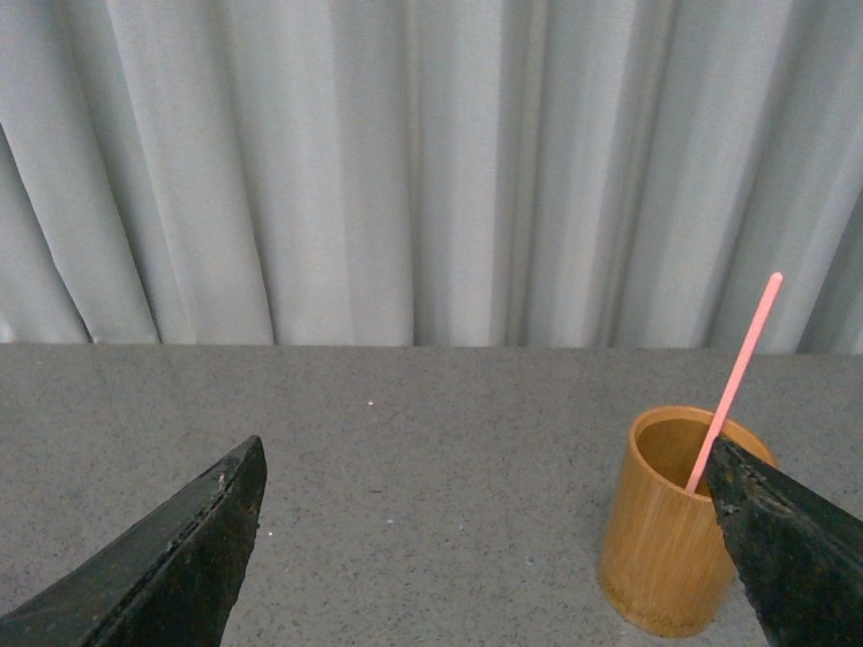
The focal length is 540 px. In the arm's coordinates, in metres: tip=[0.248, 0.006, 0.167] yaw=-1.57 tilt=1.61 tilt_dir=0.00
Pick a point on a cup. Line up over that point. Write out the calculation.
Cup: at (666, 566)
Spot straight below the gripper: below the picture
Error right in the picture ≈ 0.125 m
Error up in the picture ≈ 0.138 m
Picture right, in the arm's axes = (cos(yaw), sin(yaw)) = (cos(-1.57), sin(-1.57)) = (0.001, -1.000)
Picture up, in the arm's axes = (-sin(yaw), cos(yaw)) = (1.000, 0.001)
Move = error right · picture right + error up · picture up = 0.125 · (0.001, -1.000) + 0.138 · (1.000, 0.001) = (0.138, -0.125) m
Goal = tip + move = (0.248, 0.006) + (0.138, -0.125) = (0.386, -0.119) m
Distance to move = √(0.138² + (-0.125)²) = 0.186 m
Lined up before the move (within 0.02 m)? 0.186 ≥ 0.02, so no
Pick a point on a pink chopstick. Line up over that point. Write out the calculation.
Pink chopstick: at (774, 283)
Spot straight below the gripper: below the picture
Error right in the picture ≈ 0.197 m
Error up in the picture ≈ 0.221 m
Picture right, in the arm's axes = (cos(yaw), sin(yaw)) = (cos(-1.57), sin(-1.57)) = (0.001, -1.000)
Picture up, in the arm's axes = (-sin(yaw), cos(yaw)) = (1.000, 0.001)
Move = error right · picture right + error up · picture up = 0.197 · (0.001, -1.000) + 0.221 · (1.000, 0.001) = (0.221, -0.197) m
Goal = tip + move = (0.248, 0.006) + (0.221, -0.197) = (0.469, -0.191) m
Distance to move = √(0.221² + (-0.197)²) = 0.296 m
Lined up before the move (within 0.02 m)? 0.296 ≥ 0.02, so no
